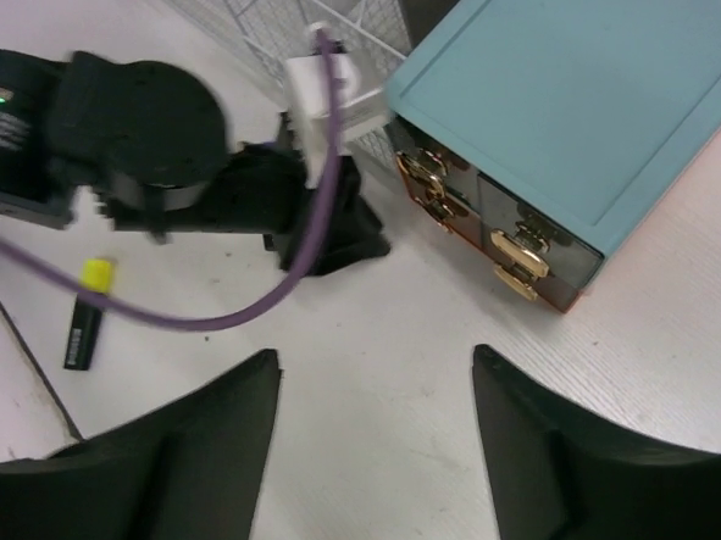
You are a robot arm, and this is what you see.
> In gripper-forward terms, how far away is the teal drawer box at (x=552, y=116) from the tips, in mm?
161 millimeters.
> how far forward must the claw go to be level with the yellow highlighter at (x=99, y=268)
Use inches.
9.2 inches.
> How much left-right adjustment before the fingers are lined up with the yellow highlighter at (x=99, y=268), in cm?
27.4 centimeters left.
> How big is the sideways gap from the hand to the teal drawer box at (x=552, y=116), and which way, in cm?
9.2 centimeters right.
